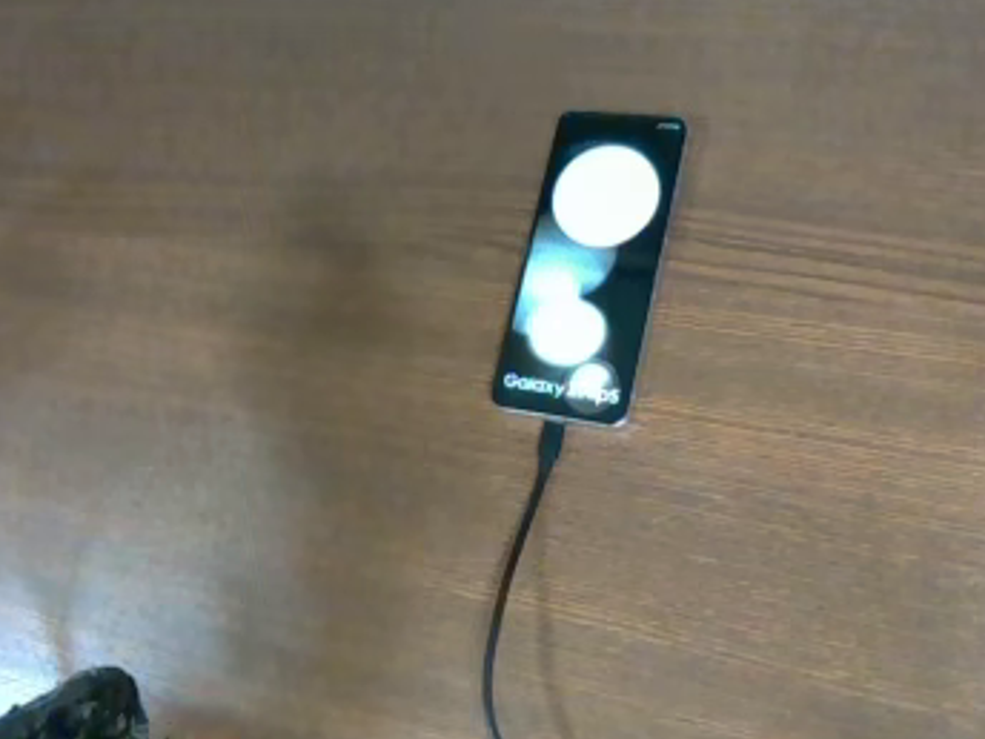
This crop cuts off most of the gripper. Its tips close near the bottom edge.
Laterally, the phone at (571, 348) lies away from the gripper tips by 1.6cm left.
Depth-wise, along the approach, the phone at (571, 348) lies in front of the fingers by 36.0cm.
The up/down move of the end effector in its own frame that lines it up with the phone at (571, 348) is 10.6cm down.
